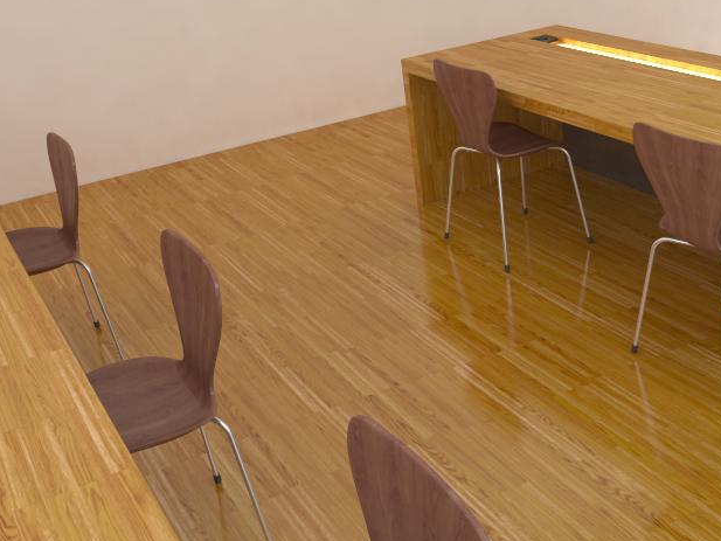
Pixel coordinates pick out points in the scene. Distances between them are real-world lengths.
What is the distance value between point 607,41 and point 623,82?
2.11ft

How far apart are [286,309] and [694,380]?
138 cm

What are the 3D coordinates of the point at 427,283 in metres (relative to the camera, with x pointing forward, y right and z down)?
(3.54, 0.23, 0.04)

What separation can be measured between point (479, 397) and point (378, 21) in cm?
317

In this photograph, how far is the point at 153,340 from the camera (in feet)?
11.2

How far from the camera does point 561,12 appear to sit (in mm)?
6000

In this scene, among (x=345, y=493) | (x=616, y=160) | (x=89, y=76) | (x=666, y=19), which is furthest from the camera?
(x=666, y=19)

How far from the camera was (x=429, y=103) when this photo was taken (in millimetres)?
4109

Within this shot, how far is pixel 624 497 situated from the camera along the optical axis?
2349mm

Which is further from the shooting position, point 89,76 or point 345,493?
point 89,76

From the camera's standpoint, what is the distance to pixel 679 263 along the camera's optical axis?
3.42 meters

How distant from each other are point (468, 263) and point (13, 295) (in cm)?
174

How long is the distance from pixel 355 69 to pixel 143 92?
1140 millimetres

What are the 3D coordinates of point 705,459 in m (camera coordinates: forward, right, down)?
(2.43, 0.82, 0.45)

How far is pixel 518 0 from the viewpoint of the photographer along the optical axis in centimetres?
584

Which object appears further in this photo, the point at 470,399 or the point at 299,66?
the point at 299,66

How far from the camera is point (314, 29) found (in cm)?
536

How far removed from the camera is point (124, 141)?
512 centimetres

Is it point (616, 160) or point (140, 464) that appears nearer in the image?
point (140, 464)

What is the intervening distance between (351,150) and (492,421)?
2586 mm

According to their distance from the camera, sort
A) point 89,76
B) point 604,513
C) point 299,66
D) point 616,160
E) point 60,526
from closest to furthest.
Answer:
point 60,526 → point 604,513 → point 616,160 → point 89,76 → point 299,66

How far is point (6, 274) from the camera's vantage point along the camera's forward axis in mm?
2447

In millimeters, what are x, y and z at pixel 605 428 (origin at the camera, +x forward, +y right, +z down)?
(2607, 621, 399)
